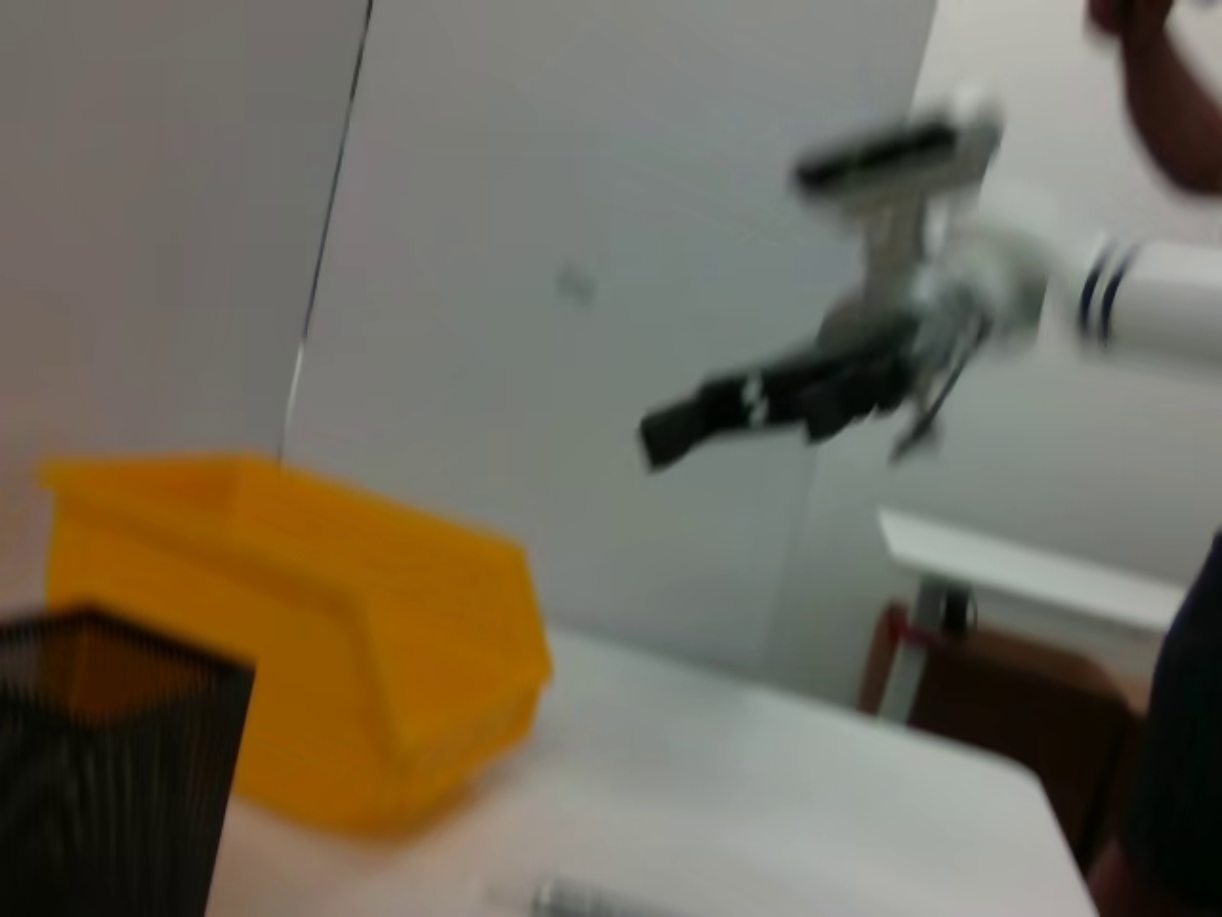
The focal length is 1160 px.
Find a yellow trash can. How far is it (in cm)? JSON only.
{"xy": [281, 553], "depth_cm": 48.9}
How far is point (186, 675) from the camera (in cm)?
39.5
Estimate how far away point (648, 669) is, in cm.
83.0
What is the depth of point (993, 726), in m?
2.454
